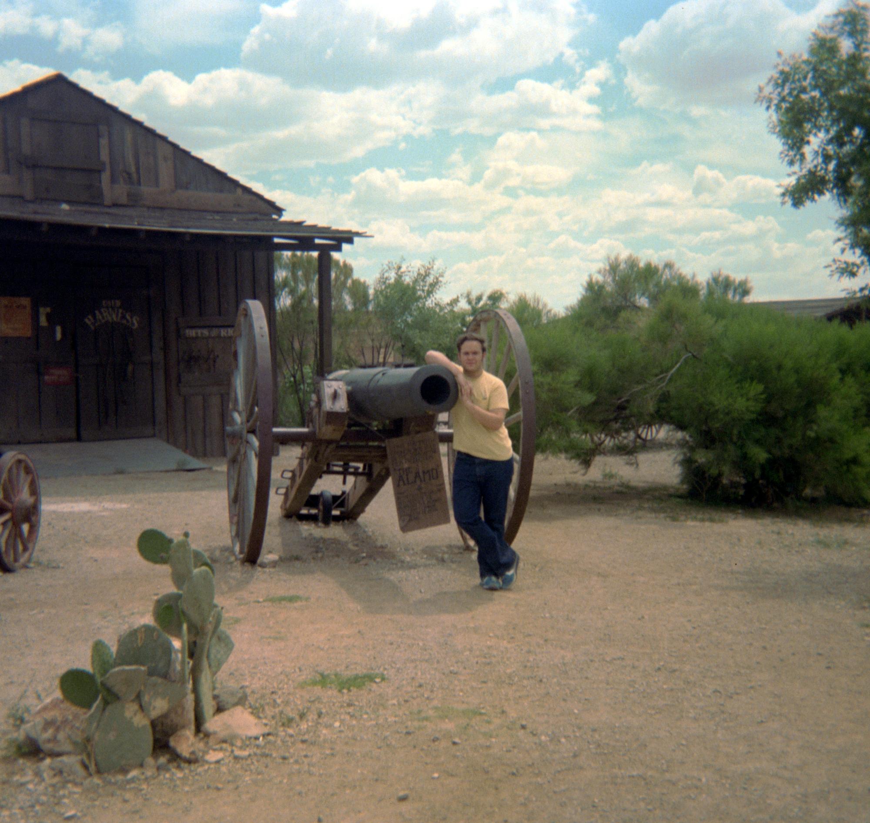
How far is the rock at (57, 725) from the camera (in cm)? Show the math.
Edges: (19, 734), (82, 734)
Physical span ≈ 21.4 cm
Span in the image = 82 − 19 = 63 px
Focal length ≈ 910 px
Distance = focal length × physical span / span in the image = 910 × 21.4 / 63 = 309.1 cm
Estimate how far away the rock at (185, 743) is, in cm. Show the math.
Edges: (185, 728), (185, 761)
Physical span ≈ 11.4 cm
Span in the image = 761 − 728 = 33 px
Distance = focal length × physical span / span in the image = 910 × 11.4 / 33 = 314.4 cm
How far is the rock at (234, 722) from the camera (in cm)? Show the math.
Edges: (201, 729), (262, 722)
Physical span ≈ 21.9 cm
Span in the image = √((262 − 201)² + (729 − 722)²) = 61 px
Distance = focal length × physical span / span in the image = 910 × 21.9 / 61 = 326.7 cm
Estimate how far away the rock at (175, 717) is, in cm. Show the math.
Edges: (154, 740), (194, 705)
Physical span ≈ 18.4 cm
Span in the image = √((194 − 154)² + (740 − 705)²) = 53 px
Distance = focal length × physical span / span in the image = 910 × 18.4 / 53 = 315.9 cm
